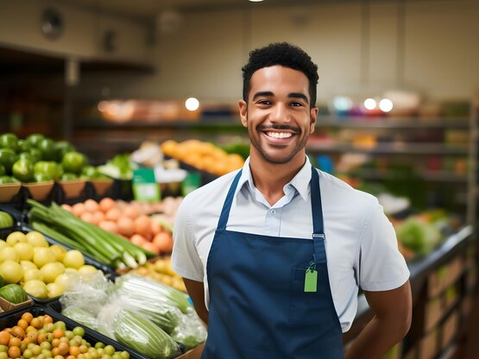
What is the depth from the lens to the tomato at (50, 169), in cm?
332.6
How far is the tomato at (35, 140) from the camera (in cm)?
360.4
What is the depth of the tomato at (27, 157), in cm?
332.1
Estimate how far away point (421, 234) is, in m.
4.547
